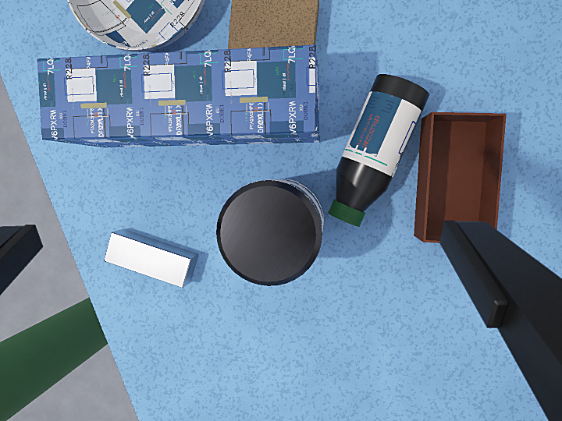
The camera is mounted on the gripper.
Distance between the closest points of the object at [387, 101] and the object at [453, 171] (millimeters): 5
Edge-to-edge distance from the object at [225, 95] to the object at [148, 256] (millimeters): 80
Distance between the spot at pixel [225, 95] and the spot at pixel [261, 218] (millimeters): 93
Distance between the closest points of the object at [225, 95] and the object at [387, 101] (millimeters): 23
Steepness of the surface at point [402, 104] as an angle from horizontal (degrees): 10
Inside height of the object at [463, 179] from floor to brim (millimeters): 37
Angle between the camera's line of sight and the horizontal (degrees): 82
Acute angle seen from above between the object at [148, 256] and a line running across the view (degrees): 17
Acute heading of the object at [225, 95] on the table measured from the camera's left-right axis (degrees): 1
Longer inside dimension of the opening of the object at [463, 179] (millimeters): 102
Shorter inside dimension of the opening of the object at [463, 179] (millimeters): 53
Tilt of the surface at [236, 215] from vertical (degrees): 90
